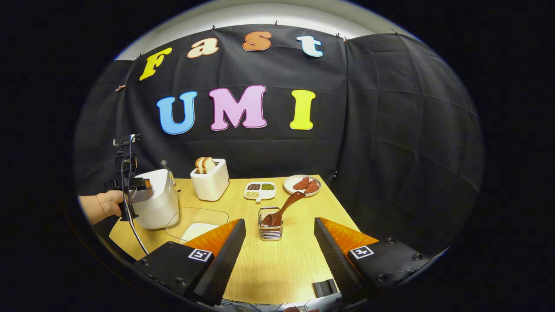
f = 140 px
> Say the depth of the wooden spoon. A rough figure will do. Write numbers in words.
forty centimetres
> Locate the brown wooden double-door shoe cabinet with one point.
not visible
